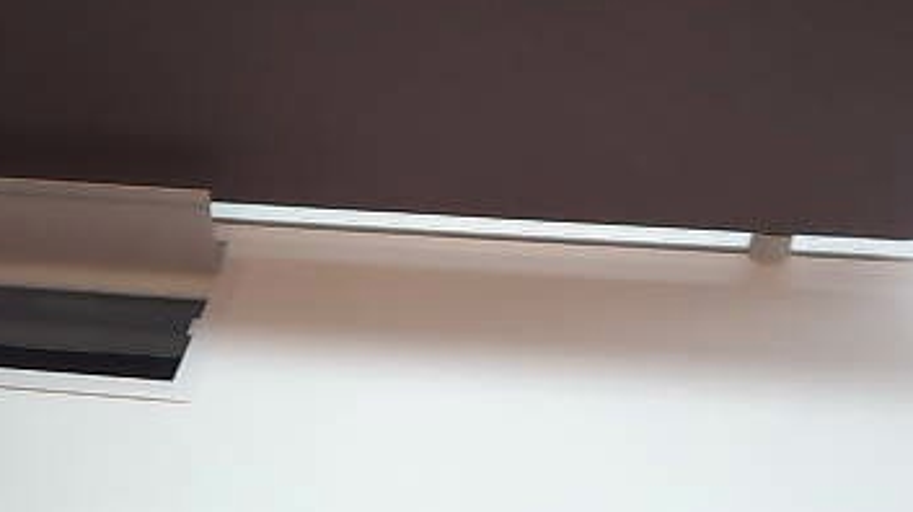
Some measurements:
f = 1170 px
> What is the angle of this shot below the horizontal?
Approximately 37 deg
